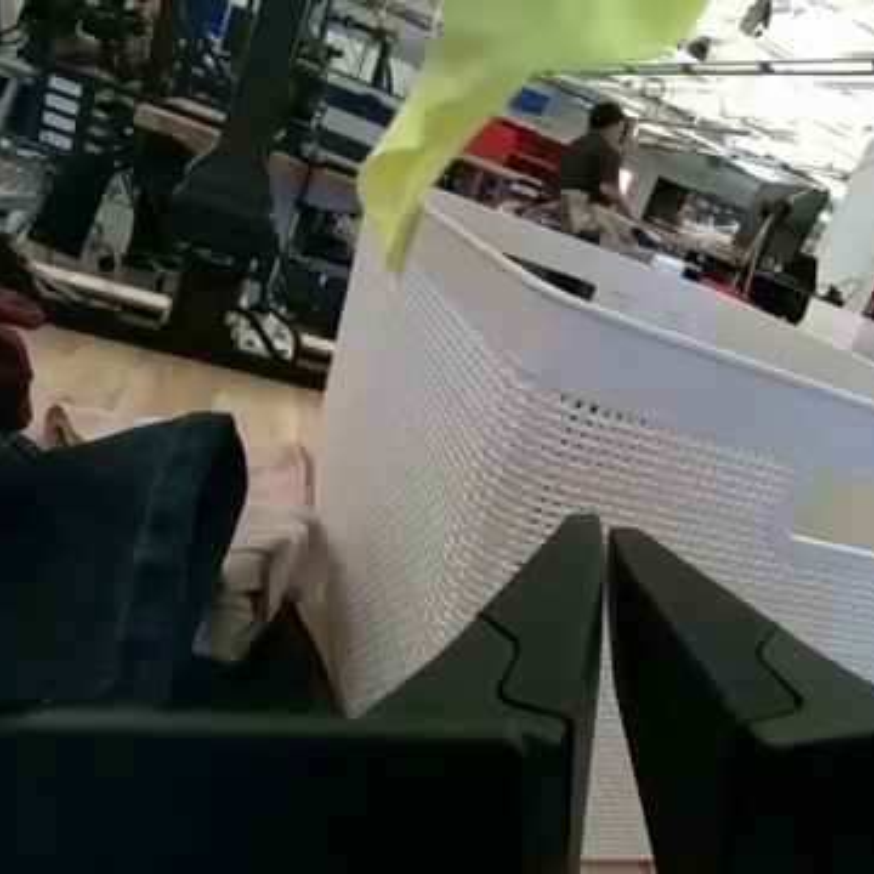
Operator: How far past the fingertips, in the pointing direction, is the white bin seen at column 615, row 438? Use millimeters.
Robot: 109
Operator: distance gripper fingertips→the dark garment seen at column 49, row 620? Use millimeters.
Robot: 161
Operator: With a tolerance of 12 mm, is the gripper pointed at the white bin?
Robot: no
